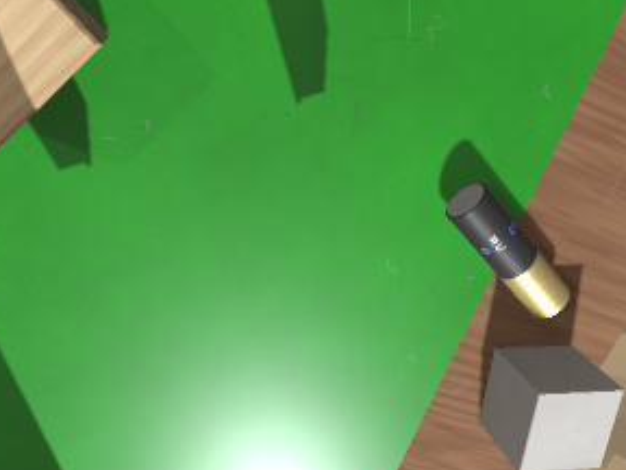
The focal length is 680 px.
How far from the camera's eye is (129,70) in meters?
0.179

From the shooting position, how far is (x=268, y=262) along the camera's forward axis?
204 mm

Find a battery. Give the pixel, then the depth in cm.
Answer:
(507, 251), 20.4 cm

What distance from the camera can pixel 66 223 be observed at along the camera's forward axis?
0.614ft

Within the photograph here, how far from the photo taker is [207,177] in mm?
192

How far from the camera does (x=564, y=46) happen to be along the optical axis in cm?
20.3
